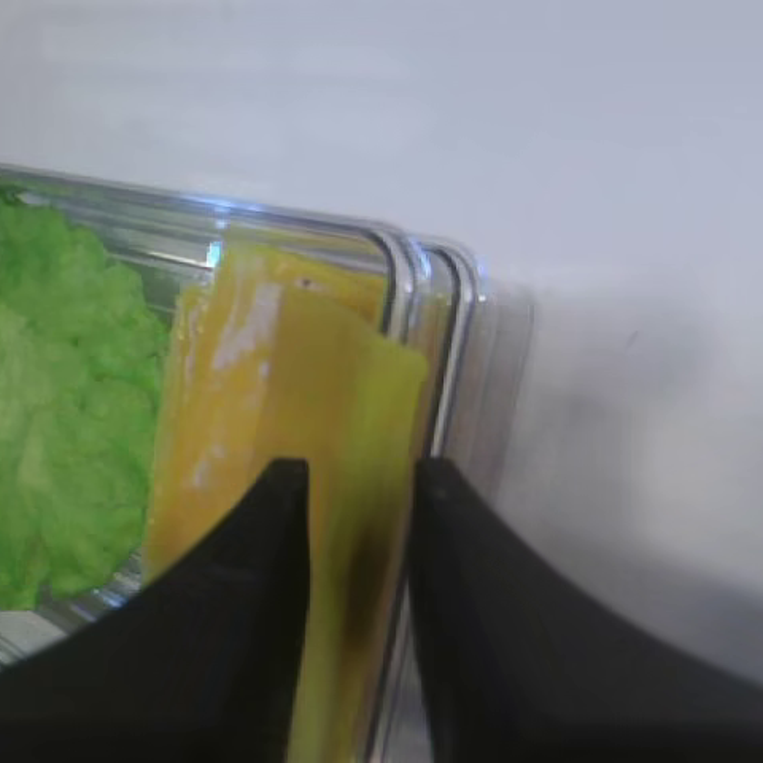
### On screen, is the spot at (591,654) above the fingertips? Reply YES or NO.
NO

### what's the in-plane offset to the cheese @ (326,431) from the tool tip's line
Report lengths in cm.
0.6 cm left; 1.3 cm up

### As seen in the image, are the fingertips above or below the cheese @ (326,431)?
below

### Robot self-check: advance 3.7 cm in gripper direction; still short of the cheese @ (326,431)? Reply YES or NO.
NO

